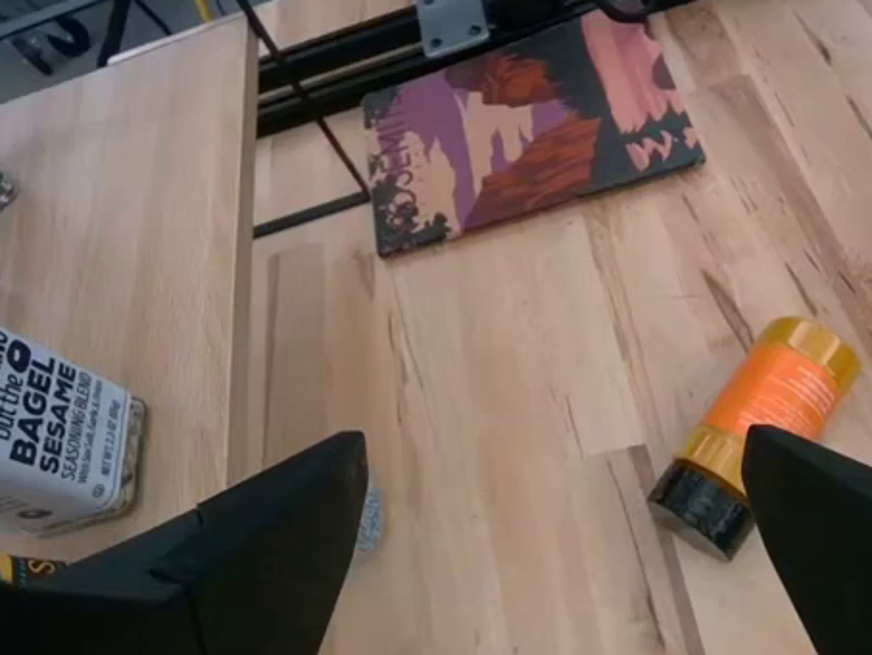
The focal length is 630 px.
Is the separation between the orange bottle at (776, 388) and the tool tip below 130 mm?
no

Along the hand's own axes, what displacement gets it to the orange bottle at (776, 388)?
107 mm to the right, 54 mm down and 154 mm forward

